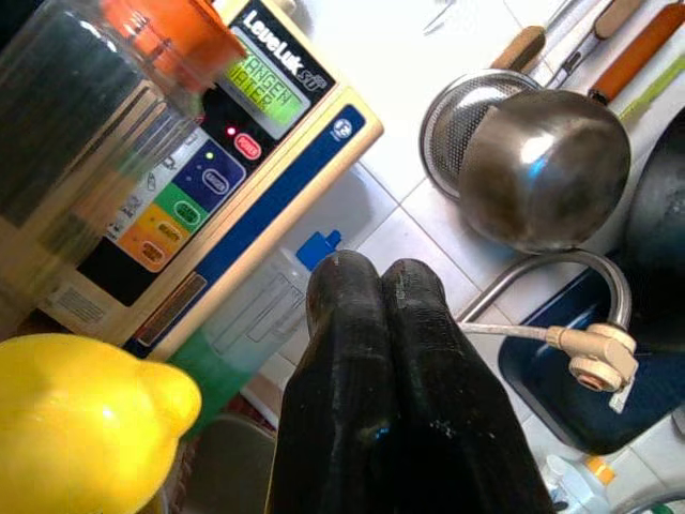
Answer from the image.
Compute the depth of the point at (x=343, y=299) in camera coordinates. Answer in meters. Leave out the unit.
0.080
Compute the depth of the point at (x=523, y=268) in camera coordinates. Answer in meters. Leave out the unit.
0.540
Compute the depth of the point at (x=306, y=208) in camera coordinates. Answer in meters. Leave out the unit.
0.314
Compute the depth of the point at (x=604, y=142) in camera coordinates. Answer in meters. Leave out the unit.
0.405
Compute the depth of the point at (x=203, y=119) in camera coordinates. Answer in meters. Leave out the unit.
0.283
